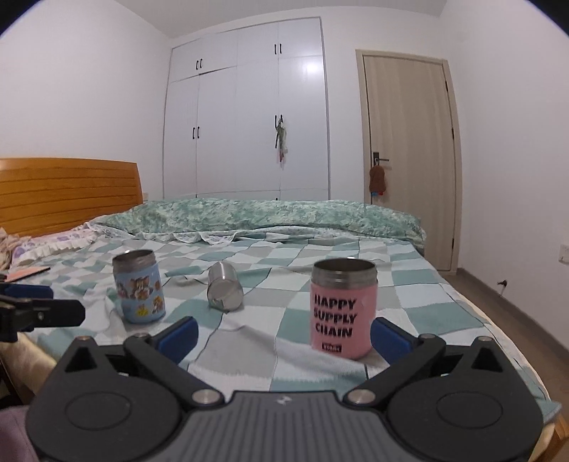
Let me know the depth of the green patterned quilt at (267, 217). Use centimetres. 119 centimeters.
Pixel (188, 114) and the pink cup at (343, 307): which is further from the camera? Farther: pixel (188, 114)
How distant is the pink cup at (343, 307) from the green patterned quilt at (267, 217) (centimetres)? Close to 95 centimeters.
How far does pixel (93, 136) sit from pixel (185, 251) (centimetres)? 165 centimeters
how far away is pixel (499, 141) from the camera in this shot
Use centimetres. About 128 centimeters.
Guess how far pixel (93, 136) is from the lens. Use centimetres. I'd estimate 157 centimeters.
Looking at this photo, what's the depth of pixel (185, 251) (centimetres)? About 96 centimeters.
Tell me the distance from the camera to pixel (265, 123). Use centimetres. It's roughly 224 centimeters from the lens.
